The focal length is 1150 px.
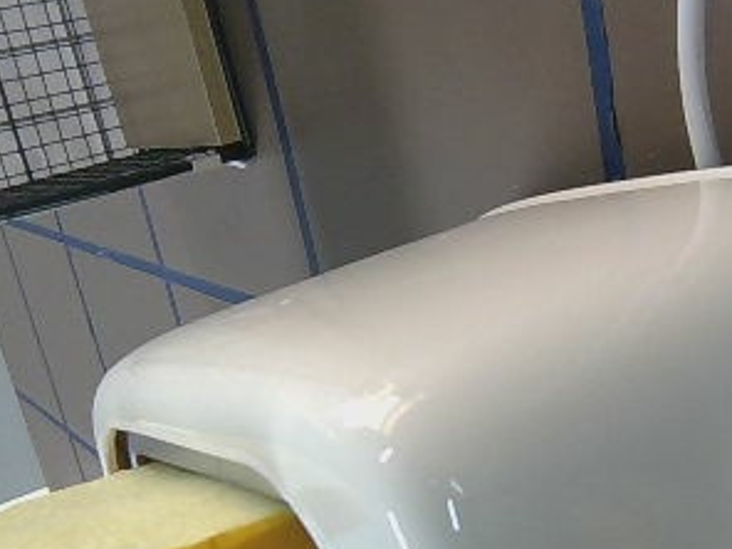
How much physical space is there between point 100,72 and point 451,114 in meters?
0.36

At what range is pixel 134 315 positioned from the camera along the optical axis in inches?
35.52

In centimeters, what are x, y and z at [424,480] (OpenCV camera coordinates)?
(1.0, 3.5, 19.2)

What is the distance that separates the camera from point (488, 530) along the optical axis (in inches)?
7.37

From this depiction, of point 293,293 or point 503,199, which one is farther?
point 503,199

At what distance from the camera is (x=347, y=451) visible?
20.2 centimetres

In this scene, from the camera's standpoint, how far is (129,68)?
683 mm

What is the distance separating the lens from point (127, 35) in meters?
0.67

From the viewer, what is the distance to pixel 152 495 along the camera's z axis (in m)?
0.28

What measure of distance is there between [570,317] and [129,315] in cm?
73.1

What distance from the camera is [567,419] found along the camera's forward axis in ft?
0.65

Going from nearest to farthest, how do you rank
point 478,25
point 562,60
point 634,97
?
1. point 634,97
2. point 562,60
3. point 478,25

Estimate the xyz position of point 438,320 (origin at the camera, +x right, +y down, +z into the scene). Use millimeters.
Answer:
(15, 9, 235)

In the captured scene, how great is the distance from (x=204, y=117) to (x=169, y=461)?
319mm

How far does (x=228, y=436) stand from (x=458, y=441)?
64mm

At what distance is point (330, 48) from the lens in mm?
502

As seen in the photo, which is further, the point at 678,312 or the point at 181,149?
the point at 181,149

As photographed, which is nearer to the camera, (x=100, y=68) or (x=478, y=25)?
(x=478, y=25)

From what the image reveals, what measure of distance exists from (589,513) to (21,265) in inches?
42.77

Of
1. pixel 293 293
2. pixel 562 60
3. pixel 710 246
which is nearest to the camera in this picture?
pixel 710 246

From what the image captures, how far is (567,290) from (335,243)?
0.33 m

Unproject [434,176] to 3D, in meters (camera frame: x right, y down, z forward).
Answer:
(0.027, -0.039, 0.461)

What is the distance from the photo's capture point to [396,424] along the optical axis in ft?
0.66
